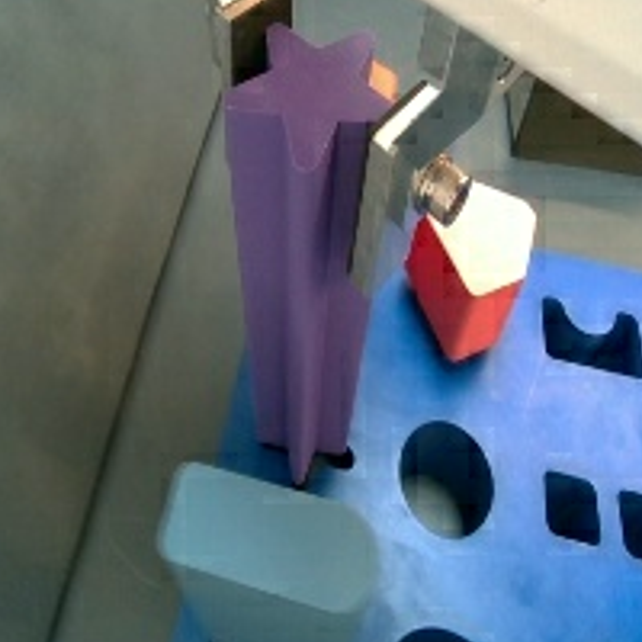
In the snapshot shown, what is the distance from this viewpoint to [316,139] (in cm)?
11.7

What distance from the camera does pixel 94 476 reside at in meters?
0.277

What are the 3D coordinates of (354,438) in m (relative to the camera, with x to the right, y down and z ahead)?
(0.016, 0.043, 0.248)

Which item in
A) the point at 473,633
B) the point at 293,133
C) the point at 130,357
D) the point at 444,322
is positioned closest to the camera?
the point at 293,133

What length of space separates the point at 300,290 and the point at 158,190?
0.817 feet

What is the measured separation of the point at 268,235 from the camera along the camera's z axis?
138mm

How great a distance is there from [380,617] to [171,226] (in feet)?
0.798

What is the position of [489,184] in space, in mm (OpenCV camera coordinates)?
(131, -81, 403)

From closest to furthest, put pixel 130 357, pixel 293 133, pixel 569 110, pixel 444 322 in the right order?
pixel 293 133
pixel 444 322
pixel 130 357
pixel 569 110

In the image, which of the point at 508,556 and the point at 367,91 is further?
the point at 508,556

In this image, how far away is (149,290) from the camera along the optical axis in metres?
0.331

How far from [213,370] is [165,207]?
10.4cm

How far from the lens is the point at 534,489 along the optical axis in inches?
9.52

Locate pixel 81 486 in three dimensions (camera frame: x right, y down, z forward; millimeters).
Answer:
(-132, 69, 269)

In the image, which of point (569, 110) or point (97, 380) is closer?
point (97, 380)

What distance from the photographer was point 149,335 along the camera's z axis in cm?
32.7

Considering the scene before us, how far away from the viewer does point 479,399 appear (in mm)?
261

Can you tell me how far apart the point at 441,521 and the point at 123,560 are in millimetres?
171

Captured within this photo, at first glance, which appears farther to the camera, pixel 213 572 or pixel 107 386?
pixel 107 386

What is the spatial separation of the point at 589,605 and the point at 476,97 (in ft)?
0.622

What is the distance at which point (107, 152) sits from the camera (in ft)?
1.067

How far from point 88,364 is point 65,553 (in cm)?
7.9

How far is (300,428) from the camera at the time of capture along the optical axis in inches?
7.54
